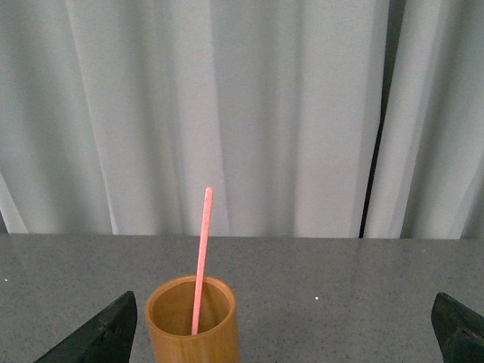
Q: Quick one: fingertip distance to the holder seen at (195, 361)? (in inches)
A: 8.8
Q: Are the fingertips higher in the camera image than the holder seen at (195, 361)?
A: yes
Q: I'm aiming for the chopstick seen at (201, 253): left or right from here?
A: left
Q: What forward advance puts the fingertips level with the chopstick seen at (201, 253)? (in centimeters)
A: 20.6
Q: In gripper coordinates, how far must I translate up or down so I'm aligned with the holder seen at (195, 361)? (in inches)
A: down 7.1
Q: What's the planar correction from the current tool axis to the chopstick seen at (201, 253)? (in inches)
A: left 2.1, down 5.1
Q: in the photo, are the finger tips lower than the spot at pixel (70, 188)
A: yes
